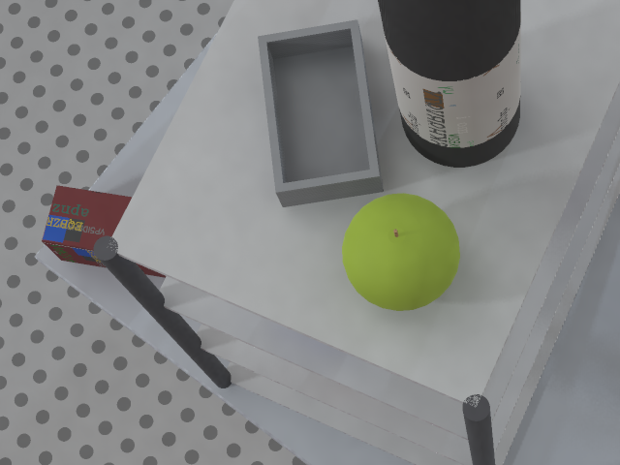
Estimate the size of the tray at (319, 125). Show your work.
Physical size ≈ 12.9 cm
Edges: (306, 28), (330, 199)
Size in pixels = √((330 − 306)² + (199 − 28)²) = 173 px
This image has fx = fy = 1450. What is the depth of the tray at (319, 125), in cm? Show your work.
Distance = focal length × physical size / size in pixels = 1450 × 12.9 / 173 = 108.1 cm
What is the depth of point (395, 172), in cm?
106.8
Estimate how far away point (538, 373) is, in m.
1.46
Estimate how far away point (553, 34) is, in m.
1.08
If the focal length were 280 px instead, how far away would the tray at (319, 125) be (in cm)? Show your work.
Distance = focal length × physical size / size in pixels = 280 × 12.9 / 173 = 20.9 cm
